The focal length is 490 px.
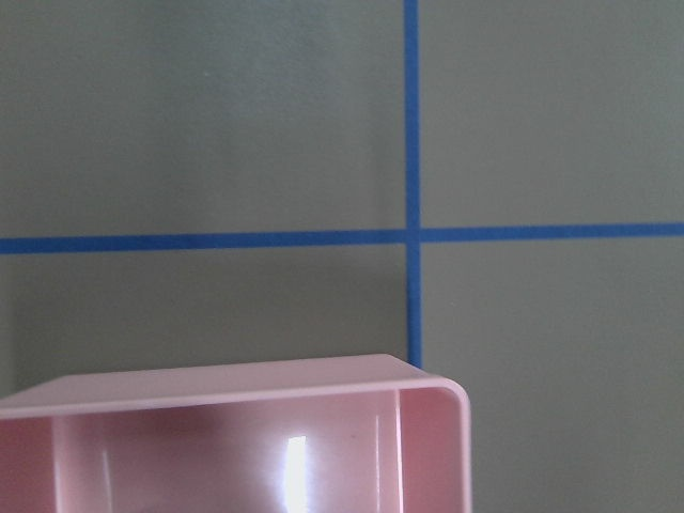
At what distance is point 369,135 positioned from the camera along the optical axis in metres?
0.338

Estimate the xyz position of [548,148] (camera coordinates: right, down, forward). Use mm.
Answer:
(148, -77, 355)

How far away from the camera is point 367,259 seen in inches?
13.32

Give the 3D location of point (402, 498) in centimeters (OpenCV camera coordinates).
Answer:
(4.1, 16.7, 33.9)

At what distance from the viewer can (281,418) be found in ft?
1.077

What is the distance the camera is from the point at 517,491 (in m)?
0.354

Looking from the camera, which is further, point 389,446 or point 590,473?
point 590,473

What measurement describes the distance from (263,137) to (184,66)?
0.067 metres

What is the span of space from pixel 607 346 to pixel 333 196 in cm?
22.9

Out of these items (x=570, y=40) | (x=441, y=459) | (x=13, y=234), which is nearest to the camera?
(x=441, y=459)

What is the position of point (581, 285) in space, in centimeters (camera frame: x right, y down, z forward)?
(17.4, 2.3, 36.0)

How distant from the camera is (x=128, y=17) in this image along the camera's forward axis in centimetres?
31.7

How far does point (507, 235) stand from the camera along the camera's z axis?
352 millimetres

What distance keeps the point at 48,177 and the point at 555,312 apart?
13.93 inches

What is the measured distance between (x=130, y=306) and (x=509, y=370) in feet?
0.860

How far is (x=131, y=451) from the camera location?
31.6cm

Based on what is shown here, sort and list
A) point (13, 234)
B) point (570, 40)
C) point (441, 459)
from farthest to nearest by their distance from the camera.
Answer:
point (570, 40)
point (13, 234)
point (441, 459)

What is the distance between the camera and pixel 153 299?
1.050ft

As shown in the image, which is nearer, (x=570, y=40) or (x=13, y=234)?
(x=13, y=234)

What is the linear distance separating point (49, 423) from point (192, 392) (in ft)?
0.464

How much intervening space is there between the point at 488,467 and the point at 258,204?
245mm

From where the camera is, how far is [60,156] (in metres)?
0.312

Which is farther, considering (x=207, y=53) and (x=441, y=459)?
(x=207, y=53)
